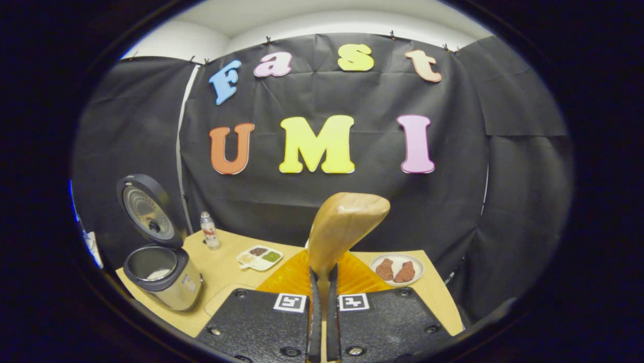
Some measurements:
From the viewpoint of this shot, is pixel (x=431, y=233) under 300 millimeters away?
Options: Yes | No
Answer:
No
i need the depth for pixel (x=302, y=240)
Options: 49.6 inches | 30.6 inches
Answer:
30.6 inches
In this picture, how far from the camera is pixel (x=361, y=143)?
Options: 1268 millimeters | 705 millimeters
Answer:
705 millimeters
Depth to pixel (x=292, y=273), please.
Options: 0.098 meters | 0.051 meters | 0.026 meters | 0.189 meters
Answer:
0.098 meters
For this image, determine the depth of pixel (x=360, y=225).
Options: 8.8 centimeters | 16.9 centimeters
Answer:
8.8 centimeters
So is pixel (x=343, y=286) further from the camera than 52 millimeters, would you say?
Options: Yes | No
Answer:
Yes
